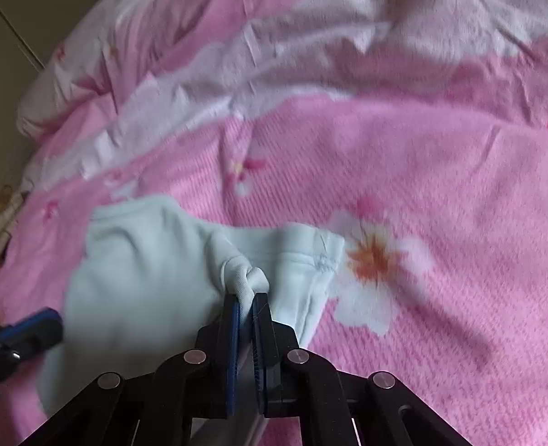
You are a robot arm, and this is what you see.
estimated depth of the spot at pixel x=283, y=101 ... 22 centimeters.
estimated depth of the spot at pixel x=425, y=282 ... 11 centimeters.
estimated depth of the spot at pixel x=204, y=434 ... 9 centimeters.
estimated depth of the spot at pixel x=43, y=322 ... 12 centimeters.
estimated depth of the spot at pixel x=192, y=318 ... 13 centimeters.
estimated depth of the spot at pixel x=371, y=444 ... 5 centimeters.
